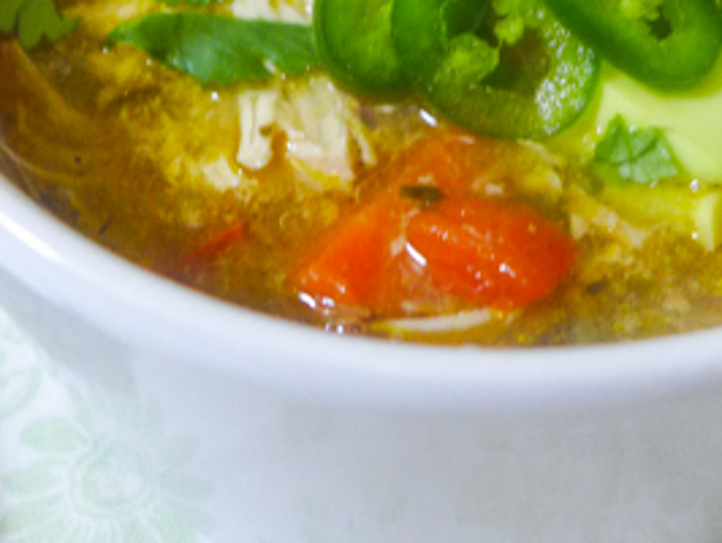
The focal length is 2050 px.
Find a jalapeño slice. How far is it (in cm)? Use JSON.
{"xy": [489, 42], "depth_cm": 22.3}
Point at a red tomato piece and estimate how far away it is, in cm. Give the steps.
Location: (489, 251)
Endpoints: (405, 234), (571, 264)
Span in pixels = √((571 - 405)² + (264 - 234)²) = 169 px
True span ≈ 1.7 cm
Distance = focal length · true span / span in pixels = 2050 · 1.7 / 169 = 20.6 cm
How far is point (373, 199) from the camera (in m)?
0.220
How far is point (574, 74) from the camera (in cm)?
22.0
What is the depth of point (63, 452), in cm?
22.8
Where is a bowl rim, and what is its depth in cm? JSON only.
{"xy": [517, 367], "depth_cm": 16.8}
